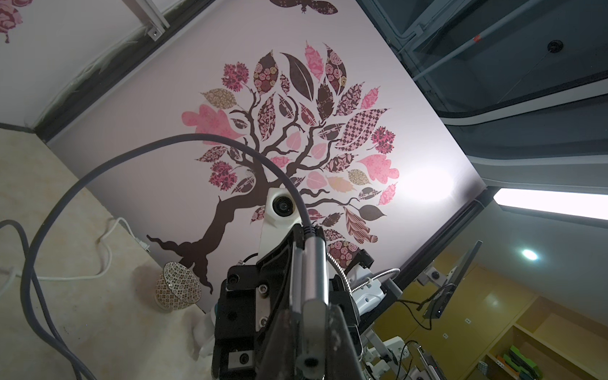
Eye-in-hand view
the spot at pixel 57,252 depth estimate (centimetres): 45.1
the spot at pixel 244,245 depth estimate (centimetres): 77.1
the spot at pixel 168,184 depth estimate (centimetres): 73.3
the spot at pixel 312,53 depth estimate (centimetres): 76.4
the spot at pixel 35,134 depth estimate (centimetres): 61.6
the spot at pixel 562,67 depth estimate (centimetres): 208.7
